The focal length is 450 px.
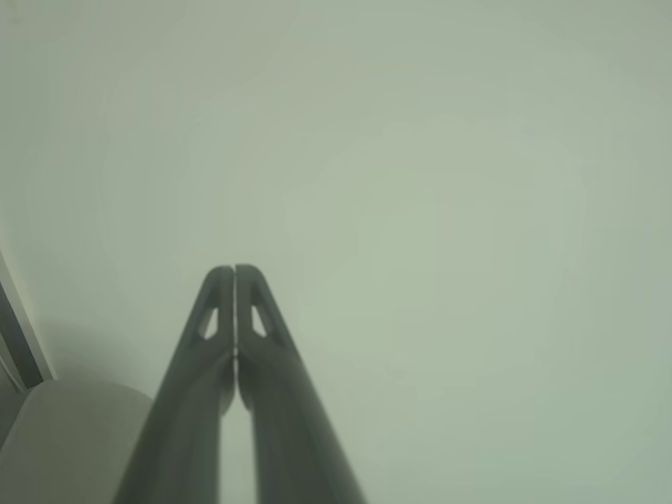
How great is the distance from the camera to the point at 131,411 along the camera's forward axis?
0.681 meters

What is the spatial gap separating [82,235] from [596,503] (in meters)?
1.372

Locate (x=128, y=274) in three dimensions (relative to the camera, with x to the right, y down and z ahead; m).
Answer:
(-0.361, 0.040, 0.739)

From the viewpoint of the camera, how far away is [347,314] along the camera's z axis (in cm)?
84.0

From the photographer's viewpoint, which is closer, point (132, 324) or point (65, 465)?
point (65, 465)

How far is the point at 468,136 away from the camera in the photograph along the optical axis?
2.251 feet

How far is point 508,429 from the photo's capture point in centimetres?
105.3

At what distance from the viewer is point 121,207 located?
0.670 metres

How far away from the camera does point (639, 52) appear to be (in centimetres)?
65.5

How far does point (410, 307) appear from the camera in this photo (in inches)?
33.27

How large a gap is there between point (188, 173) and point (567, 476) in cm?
112.6

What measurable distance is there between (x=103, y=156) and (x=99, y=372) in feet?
1.588

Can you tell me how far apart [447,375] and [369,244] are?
35.1cm

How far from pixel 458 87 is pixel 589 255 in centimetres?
38.0

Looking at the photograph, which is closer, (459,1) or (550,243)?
(459,1)

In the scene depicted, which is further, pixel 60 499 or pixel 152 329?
pixel 152 329

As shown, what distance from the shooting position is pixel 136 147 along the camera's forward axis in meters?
0.623

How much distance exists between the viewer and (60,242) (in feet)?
2.262

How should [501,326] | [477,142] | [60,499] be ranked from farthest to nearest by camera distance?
[501,326], [477,142], [60,499]

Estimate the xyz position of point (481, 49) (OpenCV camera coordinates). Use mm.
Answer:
(188, -265, 624)

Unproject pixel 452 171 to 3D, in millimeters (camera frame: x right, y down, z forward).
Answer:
(170, -121, 713)

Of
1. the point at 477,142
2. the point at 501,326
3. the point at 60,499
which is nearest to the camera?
the point at 60,499

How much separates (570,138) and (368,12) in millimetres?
349
